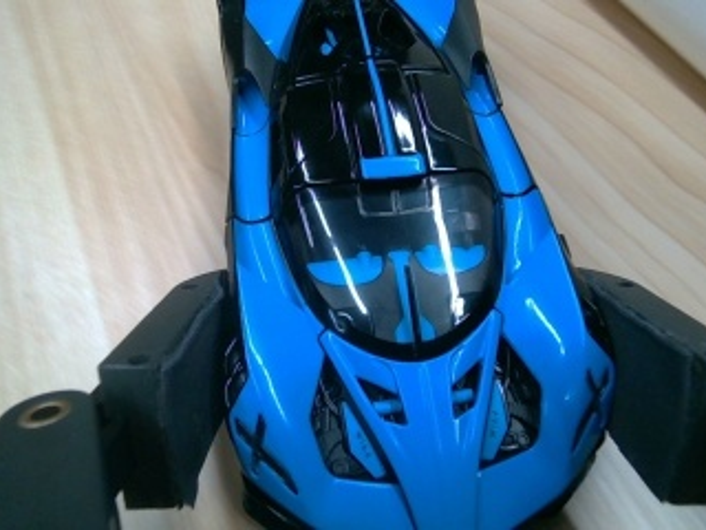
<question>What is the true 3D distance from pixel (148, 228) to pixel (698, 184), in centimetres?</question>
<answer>about 14.7 centimetres</answer>
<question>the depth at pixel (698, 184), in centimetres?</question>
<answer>about 12.7 centimetres</answer>
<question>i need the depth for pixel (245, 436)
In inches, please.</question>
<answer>about 2.7 inches</answer>
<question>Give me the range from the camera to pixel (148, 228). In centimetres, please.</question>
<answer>about 12.5 centimetres</answer>
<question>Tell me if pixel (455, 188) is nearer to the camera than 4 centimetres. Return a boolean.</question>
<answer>false</answer>
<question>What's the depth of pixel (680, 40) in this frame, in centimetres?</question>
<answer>about 14.9 centimetres</answer>
